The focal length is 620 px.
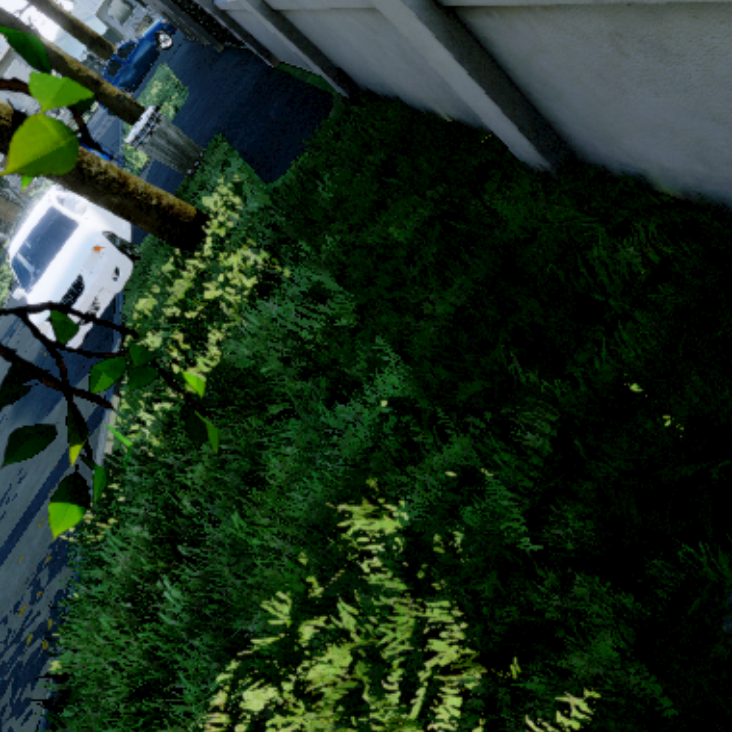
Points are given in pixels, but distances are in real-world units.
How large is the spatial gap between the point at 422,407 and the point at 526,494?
2.16 ft

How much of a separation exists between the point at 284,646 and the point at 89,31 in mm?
34182

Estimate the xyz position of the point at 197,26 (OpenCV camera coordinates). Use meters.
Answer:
(-3.64, -7.53, 13.74)

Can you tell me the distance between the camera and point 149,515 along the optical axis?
510 cm

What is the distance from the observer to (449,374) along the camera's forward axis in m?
3.25

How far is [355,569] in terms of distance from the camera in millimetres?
2855

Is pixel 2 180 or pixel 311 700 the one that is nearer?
pixel 311 700

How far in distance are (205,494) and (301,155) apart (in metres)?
3.61

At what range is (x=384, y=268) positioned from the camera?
404 cm

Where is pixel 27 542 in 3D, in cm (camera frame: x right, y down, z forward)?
(-358, 187, 733)

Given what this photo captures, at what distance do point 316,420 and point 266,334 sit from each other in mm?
1447

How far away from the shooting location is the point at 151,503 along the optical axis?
4993mm

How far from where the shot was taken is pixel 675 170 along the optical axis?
229 cm

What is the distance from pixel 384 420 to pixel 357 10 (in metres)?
2.46

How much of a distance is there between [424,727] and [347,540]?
88 cm

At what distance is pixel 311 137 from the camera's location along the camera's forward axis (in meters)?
6.31

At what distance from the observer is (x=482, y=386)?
3.02 meters

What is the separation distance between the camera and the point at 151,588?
4.31 metres

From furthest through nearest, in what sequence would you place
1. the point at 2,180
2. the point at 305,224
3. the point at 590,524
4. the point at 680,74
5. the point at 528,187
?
the point at 2,180
the point at 305,224
the point at 528,187
the point at 590,524
the point at 680,74

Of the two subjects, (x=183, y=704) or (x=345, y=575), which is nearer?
(x=345, y=575)

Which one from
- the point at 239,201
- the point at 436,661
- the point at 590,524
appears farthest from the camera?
the point at 239,201

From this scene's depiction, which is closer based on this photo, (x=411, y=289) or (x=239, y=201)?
(x=411, y=289)

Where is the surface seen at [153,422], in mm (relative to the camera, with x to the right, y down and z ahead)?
(-1692, 442, 5335)
